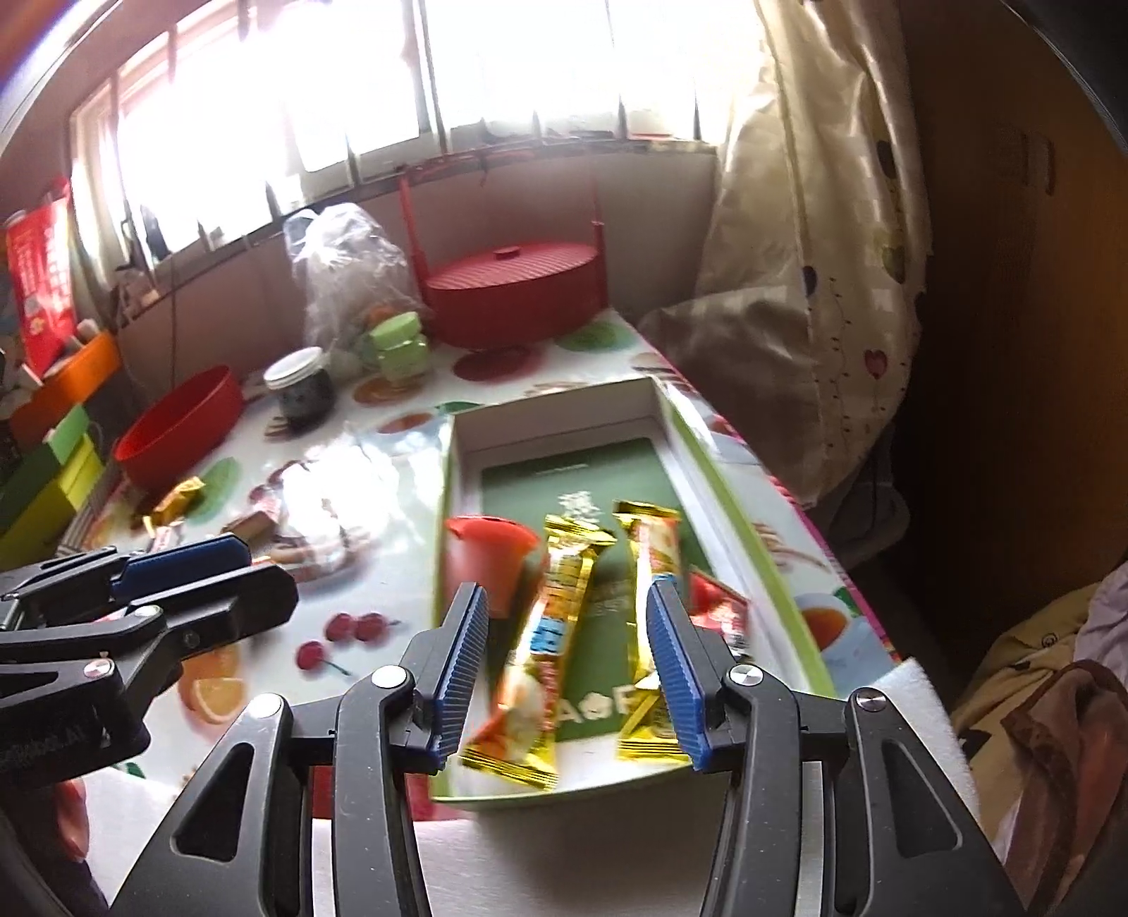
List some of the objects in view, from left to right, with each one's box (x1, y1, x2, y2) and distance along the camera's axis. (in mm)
- clear plastic bag: [284, 203, 422, 353], 426 mm
- green plastic container: [369, 311, 430, 385], 401 mm
- red plastic basket: [400, 175, 607, 350], 425 mm
- green white box: [431, 378, 835, 808], 303 mm
- red plastic cup: [445, 516, 541, 619], 202 mm
- yellow snack packet: [460, 515, 616, 789], 145 mm
- yellow snack packet: [614, 501, 681, 690], 211 mm
- yellow snack packet: [618, 689, 690, 763], 141 mm
- white curtain: [640, 0, 931, 504], 511 mm
- red candy wrapper: [689, 568, 751, 661], 169 mm

